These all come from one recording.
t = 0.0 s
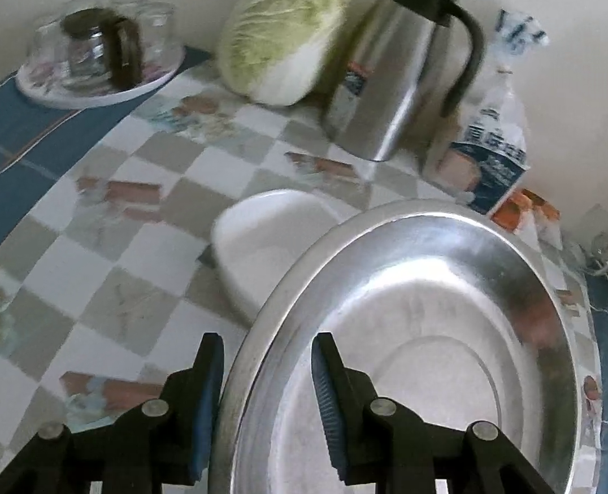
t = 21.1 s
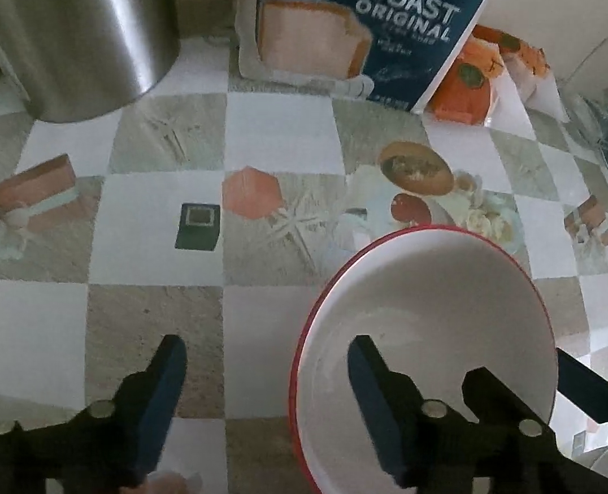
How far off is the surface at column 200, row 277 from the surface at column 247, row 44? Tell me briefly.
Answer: My estimate is 138 millimeters.
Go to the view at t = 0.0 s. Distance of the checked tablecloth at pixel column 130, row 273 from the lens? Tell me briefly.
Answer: That's 265 millimeters.
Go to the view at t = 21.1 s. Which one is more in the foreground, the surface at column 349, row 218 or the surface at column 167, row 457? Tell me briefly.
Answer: Pretty sure it's the surface at column 167, row 457.
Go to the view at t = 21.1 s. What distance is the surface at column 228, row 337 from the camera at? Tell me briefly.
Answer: The surface at column 228, row 337 sits about 149 millimeters away.
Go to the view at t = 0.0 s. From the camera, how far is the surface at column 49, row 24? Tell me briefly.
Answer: Roughly 305 millimeters.
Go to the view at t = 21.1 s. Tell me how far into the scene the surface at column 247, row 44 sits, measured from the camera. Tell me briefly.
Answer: I'd estimate 180 millimeters.
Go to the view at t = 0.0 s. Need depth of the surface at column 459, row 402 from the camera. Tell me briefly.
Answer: The camera is 164 millimeters from the surface at column 459, row 402.
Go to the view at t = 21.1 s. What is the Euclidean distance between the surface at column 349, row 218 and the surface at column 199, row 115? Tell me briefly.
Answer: ~105 millimeters
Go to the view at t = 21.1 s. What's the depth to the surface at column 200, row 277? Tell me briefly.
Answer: Roughly 155 millimeters from the viewpoint.
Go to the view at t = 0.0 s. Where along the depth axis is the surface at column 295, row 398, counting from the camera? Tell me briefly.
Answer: About 137 millimeters.
